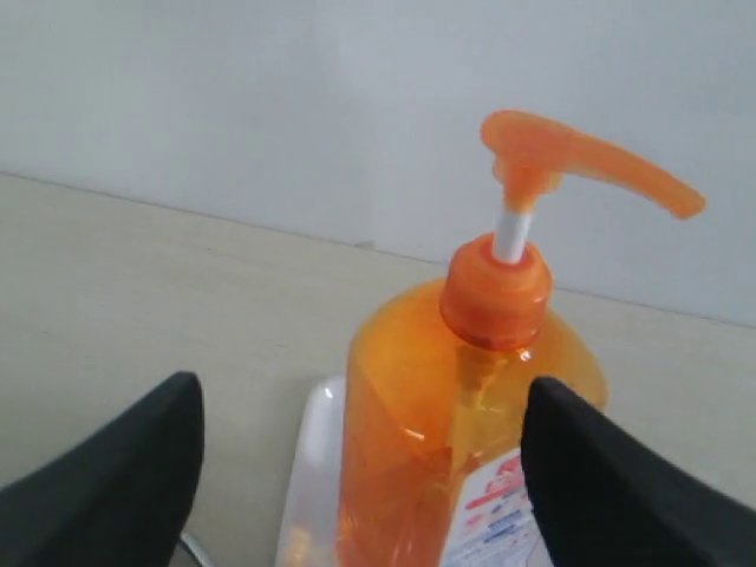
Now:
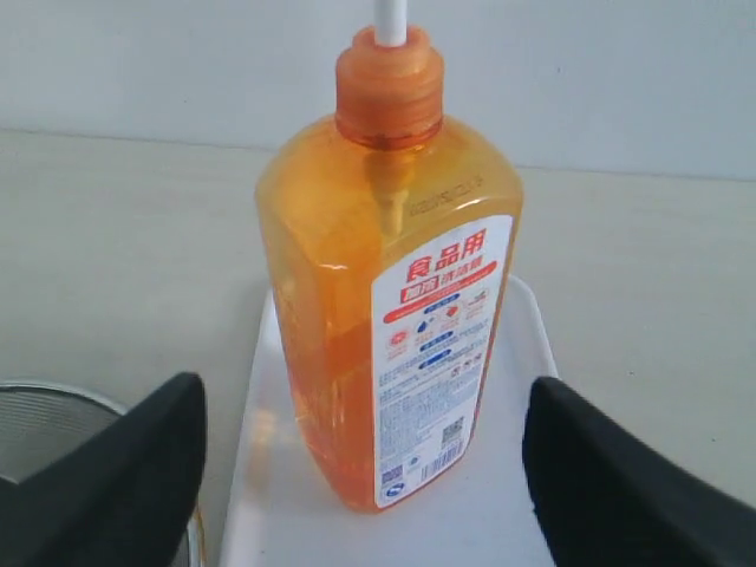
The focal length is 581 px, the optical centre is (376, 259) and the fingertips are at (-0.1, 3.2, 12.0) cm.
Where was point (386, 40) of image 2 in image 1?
[504, 257]
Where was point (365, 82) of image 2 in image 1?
[478, 289]
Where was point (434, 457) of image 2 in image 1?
out of view
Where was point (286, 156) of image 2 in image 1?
[384, 318]
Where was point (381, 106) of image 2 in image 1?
[491, 314]
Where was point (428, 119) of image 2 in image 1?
[532, 328]
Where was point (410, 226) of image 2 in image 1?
[506, 427]
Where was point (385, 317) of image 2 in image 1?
[468, 504]
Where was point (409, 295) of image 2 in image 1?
[493, 486]
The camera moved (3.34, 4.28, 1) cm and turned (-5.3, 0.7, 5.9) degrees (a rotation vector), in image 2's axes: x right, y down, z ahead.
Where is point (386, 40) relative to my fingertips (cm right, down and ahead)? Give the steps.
Match in image 1: (504, 257)
Lens distortion: small
Without the rotation = (504, 257) rotated by (5.3, -0.7, -5.9) degrees = (494, 190)
Disparity in y = 190 - 40 = 150 px
Pixels from centre = 190 - 259 = -69 px
Depth = (focal length * move down - pixels from centre * move ahead) / disparity = (581 * 4.28 - (-69) * 1) / 150 = (2486.68 - (-69)) / 150 = 2555.68 / 150 = 17.0 cm
Right of the camera = (x - centre x) * depth / focal length = (386 - 376) * 17.0 / 581 = 0.3 cm
Down from the camera = (y - centre y) * depth / focal length = (40 - 259) * 17.0 / 581 = -6.4 cm
Offset = (right, down, depth) - fingertips = (0.3, -6.4, 17.0) - (-0.1, 3.2, 12.0) = (0.4, -9.6, 5.0) cm
Between the fingers? no
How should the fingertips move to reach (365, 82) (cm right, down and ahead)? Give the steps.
Match in image 1: (478, 289)
Lens distortion: small
Without the rotation = (478, 289) rotated by (5.3, -0.7, -5.9) degrees = (471, 225)
Disparity in y = 225 - 82 = 143 px
Pixels from centre = 225 - 259 = -34 px
Depth = (focal length * move down - pixels from centre * move ahead) / disparity = (581 * 4.28 - (-34) * 1) / 143 = (2486.68 - (-34)) / 143 = 2520.68 / 143 = 17.6 cm
Right of the camera = (x - centre x) * depth / focal length = (365 - 376) * 17.6 / 581 = -0.3 cm
Down from the camera = (y - centre y) * depth / focal length = (82 - 259) * 17.6 / 581 = -5.4 cm
Offset = (right, down, depth) - fingertips = (-0.3, -5.4, 17.6) - (-0.1, 3.2, 12.0) = (-0.2, -8.6, 5.6) cm
Between the fingers? no
